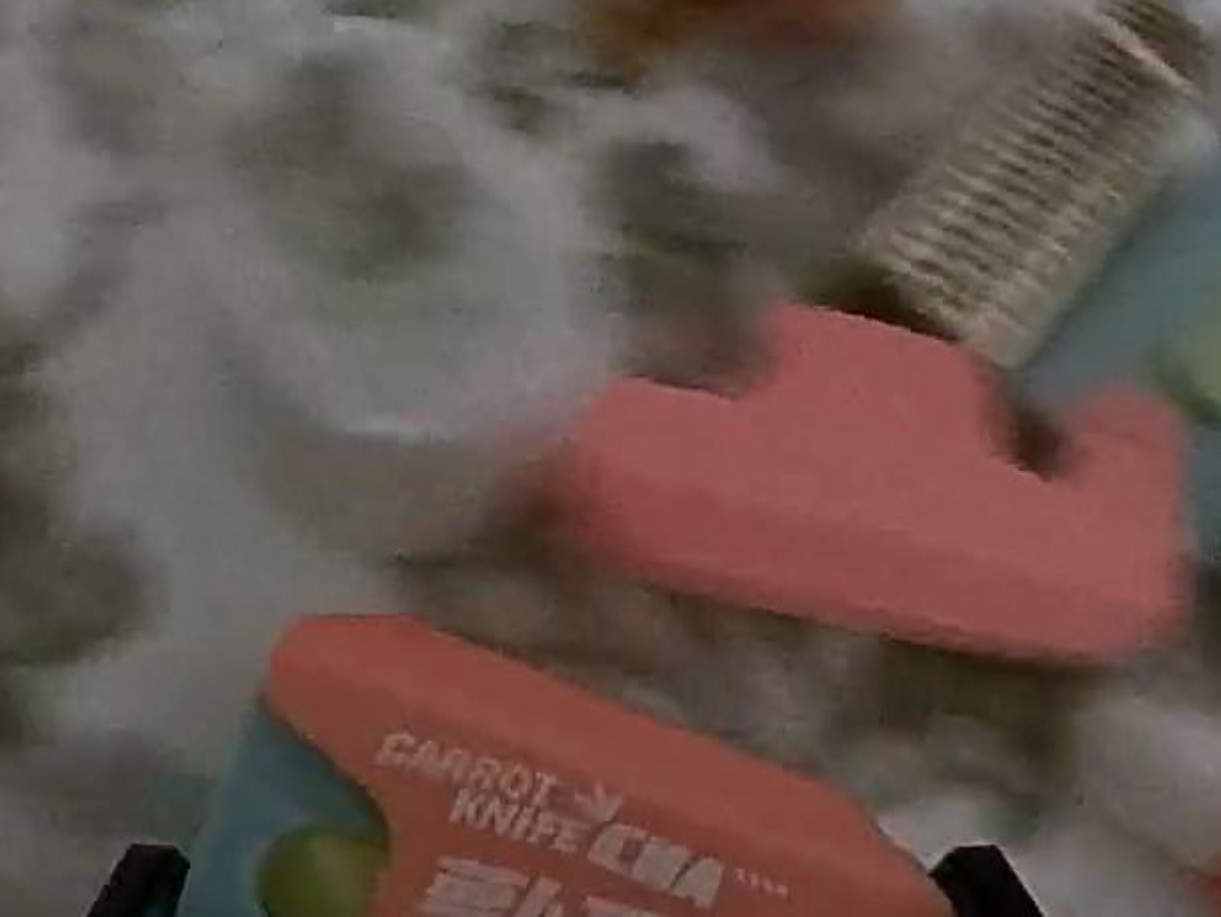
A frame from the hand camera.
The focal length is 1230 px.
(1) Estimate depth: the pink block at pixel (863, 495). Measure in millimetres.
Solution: About 125 mm.
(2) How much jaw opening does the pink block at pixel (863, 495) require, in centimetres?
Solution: About 3.3 cm.
